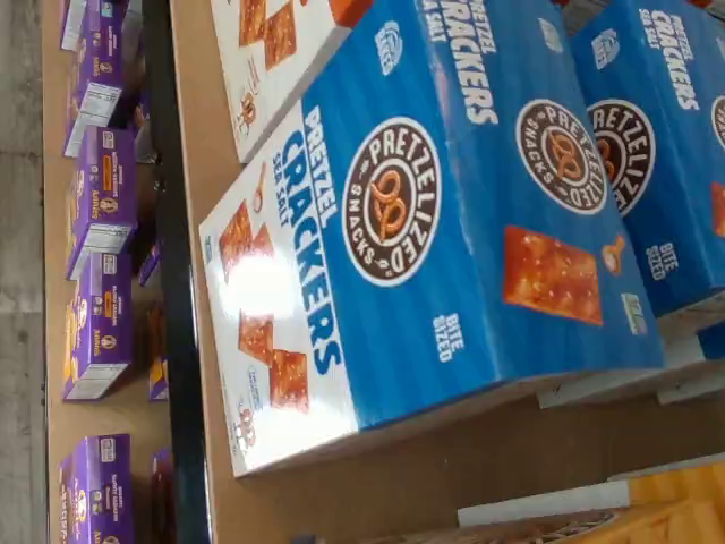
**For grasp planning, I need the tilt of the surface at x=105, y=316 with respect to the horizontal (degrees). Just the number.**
1

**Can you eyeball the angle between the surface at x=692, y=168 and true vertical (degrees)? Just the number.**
81

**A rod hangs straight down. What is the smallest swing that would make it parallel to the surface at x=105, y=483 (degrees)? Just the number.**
88

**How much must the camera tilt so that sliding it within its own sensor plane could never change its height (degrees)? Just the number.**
37

